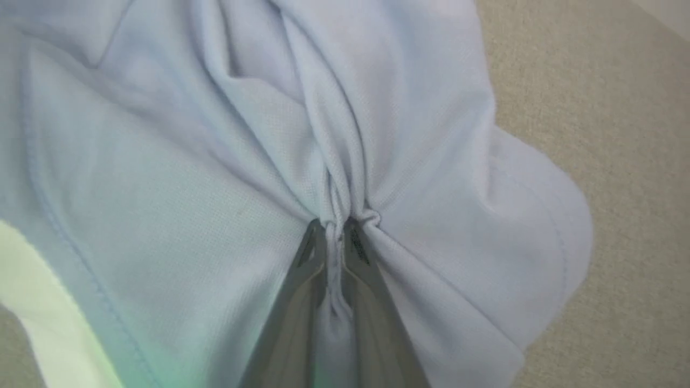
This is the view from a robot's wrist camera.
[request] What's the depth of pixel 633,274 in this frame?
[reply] 13.7 cm
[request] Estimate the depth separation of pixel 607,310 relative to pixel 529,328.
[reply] 3.7 cm
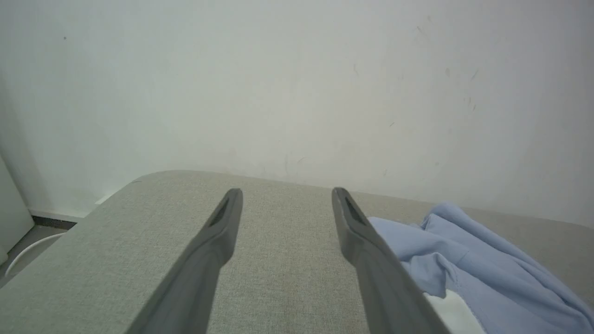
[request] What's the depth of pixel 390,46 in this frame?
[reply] 46.8 cm
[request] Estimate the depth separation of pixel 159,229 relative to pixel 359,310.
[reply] 7.5 cm
